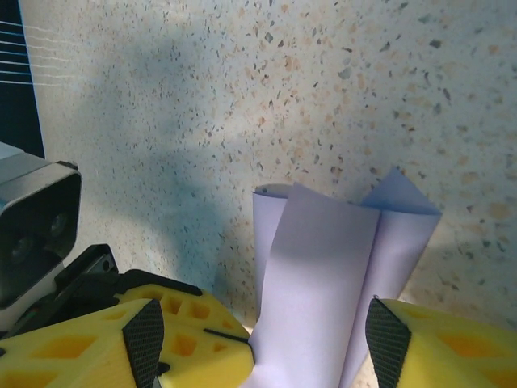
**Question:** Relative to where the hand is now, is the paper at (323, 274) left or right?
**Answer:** right

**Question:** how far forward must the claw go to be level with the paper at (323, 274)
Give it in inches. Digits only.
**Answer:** 0.6

